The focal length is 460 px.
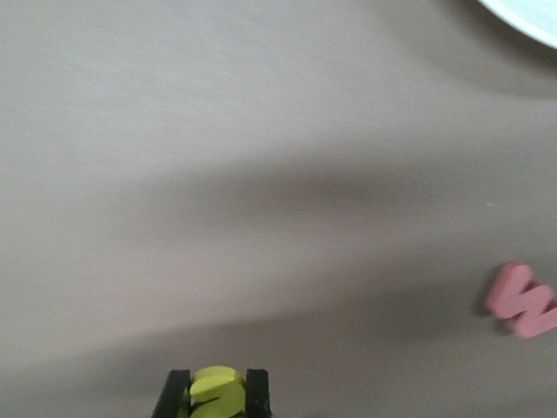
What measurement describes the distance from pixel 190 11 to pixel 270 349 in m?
0.15

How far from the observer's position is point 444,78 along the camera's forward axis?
0.19 metres

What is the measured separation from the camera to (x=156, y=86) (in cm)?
19.0

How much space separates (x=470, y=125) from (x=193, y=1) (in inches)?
4.92

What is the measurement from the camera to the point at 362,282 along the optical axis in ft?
0.68

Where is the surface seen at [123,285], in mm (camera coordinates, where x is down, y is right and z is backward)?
(35, -72, -204)

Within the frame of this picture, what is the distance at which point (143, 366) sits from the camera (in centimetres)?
21.2

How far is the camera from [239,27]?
0.19 metres

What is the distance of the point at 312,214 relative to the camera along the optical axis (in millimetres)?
202

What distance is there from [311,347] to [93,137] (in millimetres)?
137

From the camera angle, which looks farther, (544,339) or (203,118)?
(544,339)

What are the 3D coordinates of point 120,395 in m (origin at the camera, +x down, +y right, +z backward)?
(0.091, -0.077, -0.214)

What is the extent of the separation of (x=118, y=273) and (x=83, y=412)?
0.08m

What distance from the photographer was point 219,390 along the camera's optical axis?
14.6cm

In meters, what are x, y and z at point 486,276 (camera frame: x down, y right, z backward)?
(0.030, 0.093, -0.210)

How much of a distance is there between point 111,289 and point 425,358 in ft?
0.49

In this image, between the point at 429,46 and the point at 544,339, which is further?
the point at 544,339

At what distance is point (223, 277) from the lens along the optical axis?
0.20m

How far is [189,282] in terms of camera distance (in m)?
0.20

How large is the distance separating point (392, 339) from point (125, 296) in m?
0.13
